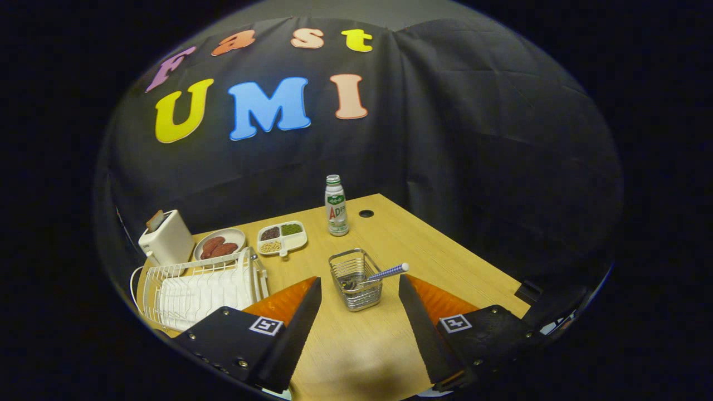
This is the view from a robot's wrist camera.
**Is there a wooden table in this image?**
Yes.

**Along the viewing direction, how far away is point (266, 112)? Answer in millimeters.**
Roughly 594 millimeters.

